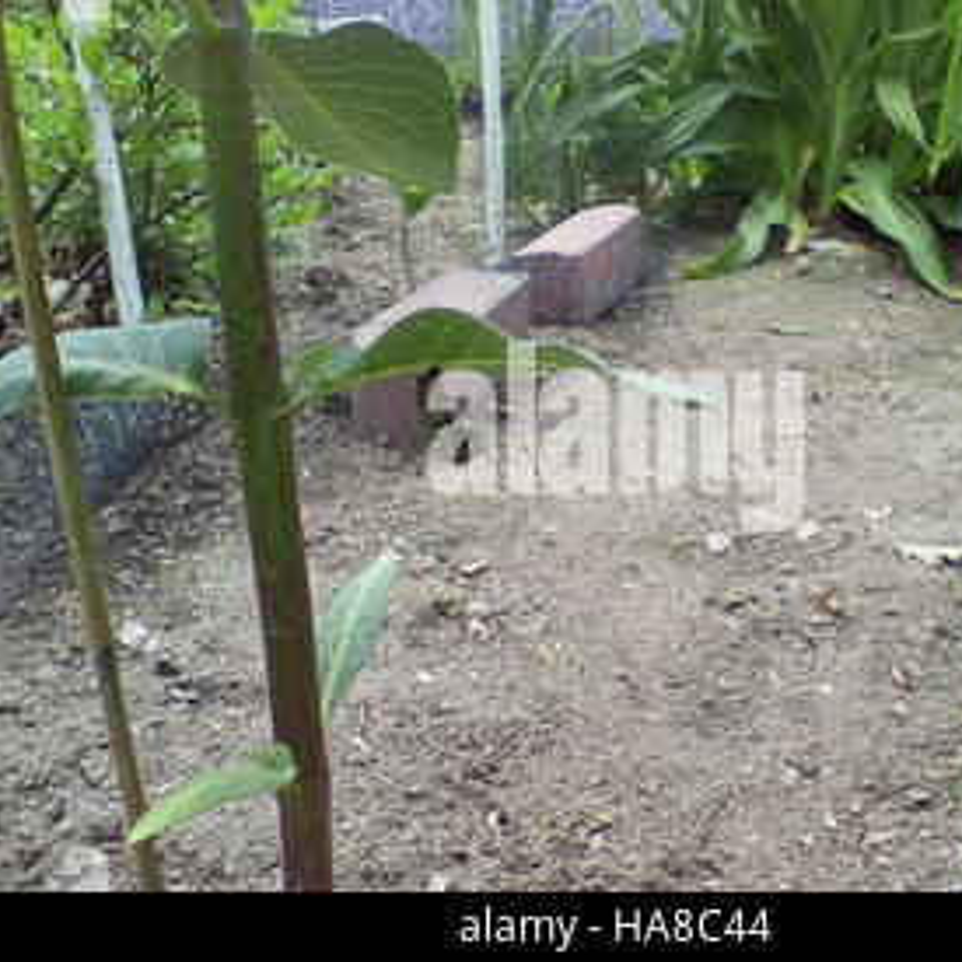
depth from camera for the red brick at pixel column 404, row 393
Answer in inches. 60.0 inches
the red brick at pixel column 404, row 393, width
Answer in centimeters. 10.6 centimeters
